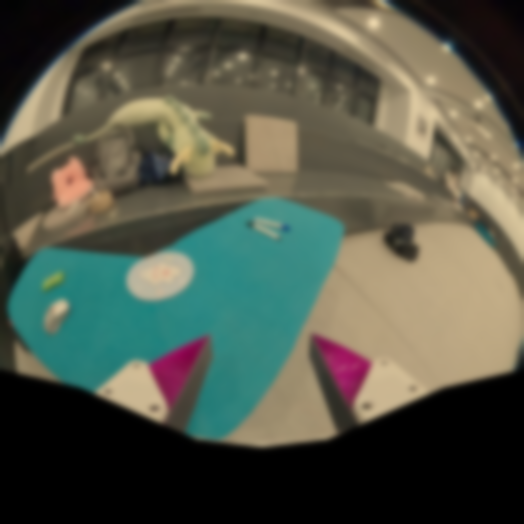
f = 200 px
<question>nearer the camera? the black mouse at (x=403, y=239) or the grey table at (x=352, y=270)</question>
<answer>the grey table</answer>
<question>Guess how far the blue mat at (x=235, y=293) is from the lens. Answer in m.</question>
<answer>~0.50 m</answer>
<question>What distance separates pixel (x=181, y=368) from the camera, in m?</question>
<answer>~0.10 m</answer>
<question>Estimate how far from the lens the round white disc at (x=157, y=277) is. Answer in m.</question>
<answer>~0.50 m</answer>
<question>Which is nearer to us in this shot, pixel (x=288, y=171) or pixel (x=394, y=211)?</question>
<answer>pixel (x=288, y=171)</answer>
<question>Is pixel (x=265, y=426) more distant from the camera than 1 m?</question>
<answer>no</answer>
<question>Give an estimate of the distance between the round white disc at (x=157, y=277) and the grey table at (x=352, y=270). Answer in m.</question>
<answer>~1.29 m</answer>
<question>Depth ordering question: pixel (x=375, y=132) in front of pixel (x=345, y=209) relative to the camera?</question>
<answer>no</answer>
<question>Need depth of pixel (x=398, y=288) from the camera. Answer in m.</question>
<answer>~1.28 m</answer>
